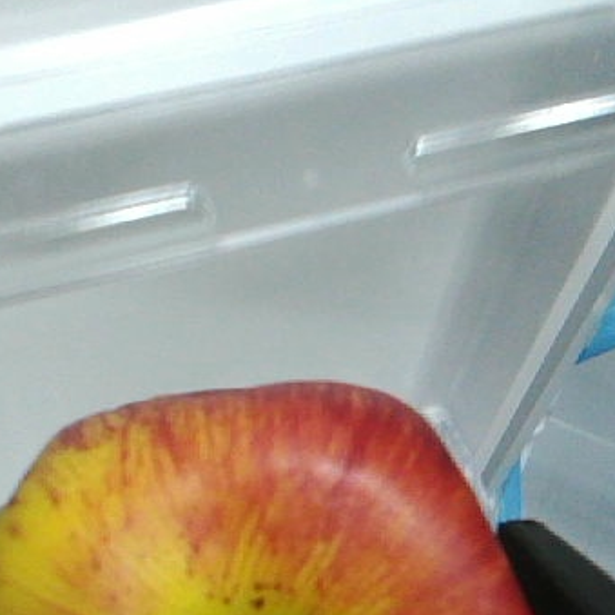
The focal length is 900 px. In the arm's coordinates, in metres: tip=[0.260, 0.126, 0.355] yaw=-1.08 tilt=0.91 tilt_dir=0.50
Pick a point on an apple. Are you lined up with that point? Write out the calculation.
Apple: pixel (238, 605)
Going straight down, the gripper lands at: (249, 584)
Offset right in the picture: about -0.002 m
Offset up in the picture: about -0.010 m
Picture right, in the arm's axes = (cos(yaw), sin(yaw)) = (cos(-1.08), sin(-1.08)) = (0.471, -0.882)
Picture up, in the arm's axes = (-sin(yaw), cos(yaw)) = (0.882, 0.471)
Move = offset right * picture right + offset up * picture up = -0.002 * (0.471, -0.882) + (-0.010) * (0.882, 0.471) = (-0.010, -0.003) m
Target = tip + move = (0.260, 0.126) + (-0.010, -0.003) = (0.250, 0.123) m
Length of the move = sqrt((-0.010)^2 + (-0.003)^2) = 0.010 m
Lined up (within 0.02 m)? 0.010 < 0.02, so yes
